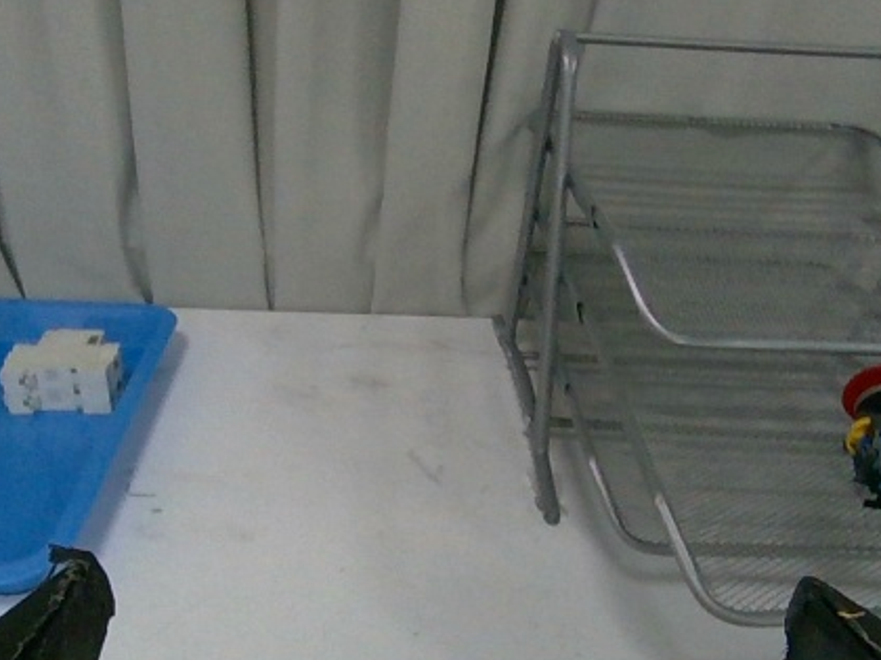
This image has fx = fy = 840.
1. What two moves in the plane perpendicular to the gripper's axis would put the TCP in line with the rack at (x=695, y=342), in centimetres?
14.4 cm right / 10.0 cm down
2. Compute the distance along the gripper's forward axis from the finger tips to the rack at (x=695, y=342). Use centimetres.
26.2 cm
